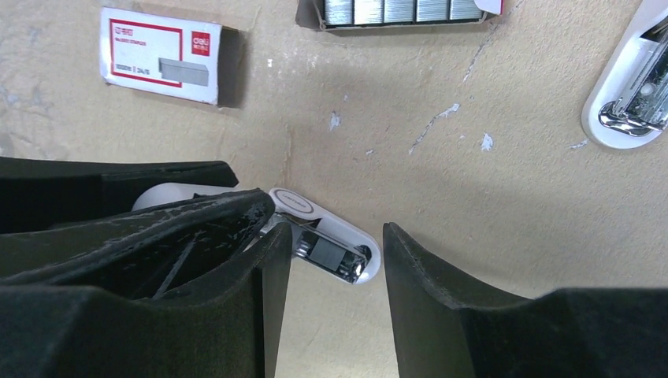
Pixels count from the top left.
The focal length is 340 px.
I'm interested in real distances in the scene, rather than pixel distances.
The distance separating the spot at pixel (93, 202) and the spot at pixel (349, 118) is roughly 11 centimeters.
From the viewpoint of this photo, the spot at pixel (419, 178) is 16 centimeters away.
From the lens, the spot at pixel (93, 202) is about 11 centimeters away.
